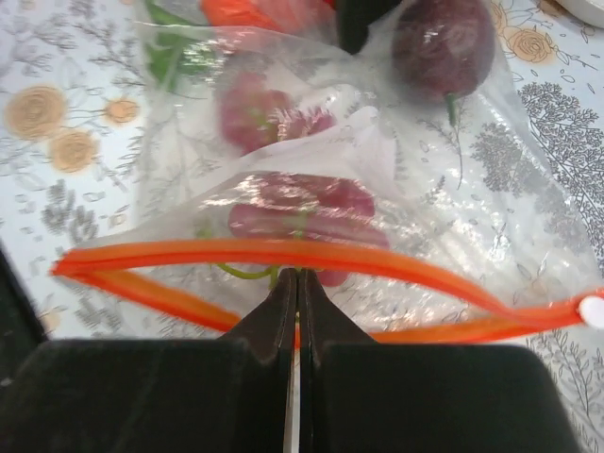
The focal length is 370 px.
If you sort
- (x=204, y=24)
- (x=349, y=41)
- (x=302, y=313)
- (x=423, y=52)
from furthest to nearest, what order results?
(x=204, y=24), (x=349, y=41), (x=423, y=52), (x=302, y=313)

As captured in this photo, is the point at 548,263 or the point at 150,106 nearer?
the point at 548,263

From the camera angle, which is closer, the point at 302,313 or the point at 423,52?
the point at 302,313

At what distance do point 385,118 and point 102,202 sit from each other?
0.591 feet

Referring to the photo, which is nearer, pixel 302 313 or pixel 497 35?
pixel 302 313

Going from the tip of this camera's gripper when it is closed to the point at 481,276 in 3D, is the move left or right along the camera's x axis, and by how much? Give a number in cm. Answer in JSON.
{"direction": "right", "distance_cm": 10.2}

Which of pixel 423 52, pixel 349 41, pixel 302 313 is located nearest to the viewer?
pixel 302 313

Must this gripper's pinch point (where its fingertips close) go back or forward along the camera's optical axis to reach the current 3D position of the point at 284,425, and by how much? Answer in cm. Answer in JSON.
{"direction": "back", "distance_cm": 8.5}

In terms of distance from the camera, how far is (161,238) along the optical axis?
0.203 meters

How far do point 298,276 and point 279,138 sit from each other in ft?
0.365

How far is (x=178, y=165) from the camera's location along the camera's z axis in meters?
0.225

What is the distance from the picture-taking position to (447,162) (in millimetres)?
225

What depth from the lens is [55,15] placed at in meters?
0.258

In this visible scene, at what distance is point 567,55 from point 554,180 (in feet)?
0.310

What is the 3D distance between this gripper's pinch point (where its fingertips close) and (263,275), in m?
0.058

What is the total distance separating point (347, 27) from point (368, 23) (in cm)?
1.3

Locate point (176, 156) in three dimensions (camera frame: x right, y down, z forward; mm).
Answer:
(-77, -46, 227)

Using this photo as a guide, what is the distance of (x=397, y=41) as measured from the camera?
0.211 metres

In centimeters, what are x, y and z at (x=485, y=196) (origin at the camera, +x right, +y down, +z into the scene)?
(10.9, -2.0, 21.9)

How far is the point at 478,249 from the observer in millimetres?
210

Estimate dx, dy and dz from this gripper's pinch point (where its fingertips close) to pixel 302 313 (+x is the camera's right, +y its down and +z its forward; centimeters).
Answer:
(0.1, 0.3, -5.1)

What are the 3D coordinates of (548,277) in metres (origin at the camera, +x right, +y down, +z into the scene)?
(0.138, 0.026, 0.206)

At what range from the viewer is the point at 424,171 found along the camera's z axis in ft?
0.733

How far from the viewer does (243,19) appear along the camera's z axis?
235 mm

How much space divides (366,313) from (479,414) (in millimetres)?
175

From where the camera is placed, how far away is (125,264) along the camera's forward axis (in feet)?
0.475

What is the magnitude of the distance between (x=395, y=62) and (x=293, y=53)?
0.066 metres
